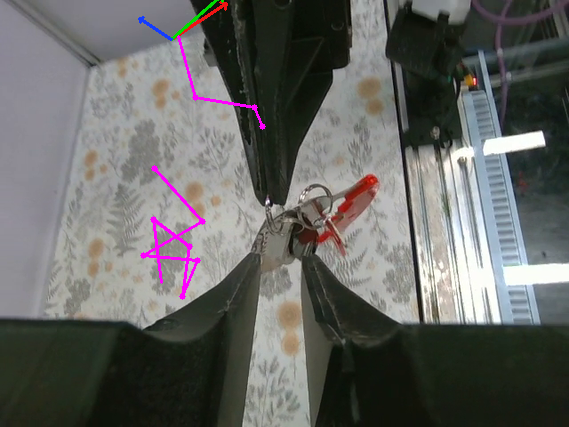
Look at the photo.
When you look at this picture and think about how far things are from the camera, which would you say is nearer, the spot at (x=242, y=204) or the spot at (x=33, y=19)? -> From the camera's viewpoint, the closer of the spot at (x=242, y=204) and the spot at (x=33, y=19) is the spot at (x=242, y=204).
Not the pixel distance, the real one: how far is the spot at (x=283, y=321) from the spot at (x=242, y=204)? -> The straight-line distance between the spot at (x=283, y=321) and the spot at (x=242, y=204) is 0.21m.
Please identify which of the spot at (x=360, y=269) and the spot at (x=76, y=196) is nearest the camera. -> Between the spot at (x=76, y=196) and the spot at (x=360, y=269), the nearer to the camera turns out to be the spot at (x=360, y=269).
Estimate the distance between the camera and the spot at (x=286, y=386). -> The depth at the spot at (x=286, y=386) is 0.48m.
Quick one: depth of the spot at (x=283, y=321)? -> The distance between the camera and the spot at (x=283, y=321) comes out to 0.51m.
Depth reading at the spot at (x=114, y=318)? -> The estimated depth of the spot at (x=114, y=318) from the camera is 0.62m.
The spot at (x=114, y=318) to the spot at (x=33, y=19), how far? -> Between the spot at (x=114, y=318) and the spot at (x=33, y=19), the distance is 0.68m.
